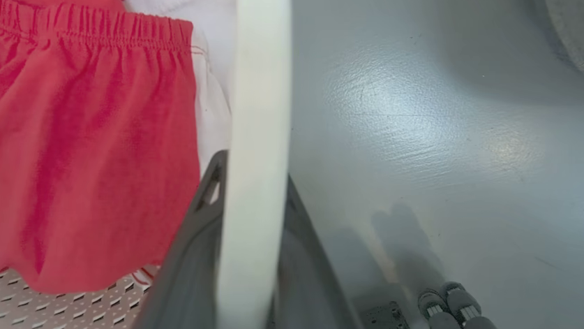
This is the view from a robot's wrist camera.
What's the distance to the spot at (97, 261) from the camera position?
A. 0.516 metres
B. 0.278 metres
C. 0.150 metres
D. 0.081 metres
C
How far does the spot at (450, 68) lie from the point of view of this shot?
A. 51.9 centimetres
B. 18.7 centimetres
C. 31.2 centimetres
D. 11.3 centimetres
C
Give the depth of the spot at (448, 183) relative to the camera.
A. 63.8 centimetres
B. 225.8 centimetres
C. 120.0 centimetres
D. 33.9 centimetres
D
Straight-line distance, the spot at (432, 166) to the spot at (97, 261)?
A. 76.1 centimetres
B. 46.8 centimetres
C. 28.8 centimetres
C
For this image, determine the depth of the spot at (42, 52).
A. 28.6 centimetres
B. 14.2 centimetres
B
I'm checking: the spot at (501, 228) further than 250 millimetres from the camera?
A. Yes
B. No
A
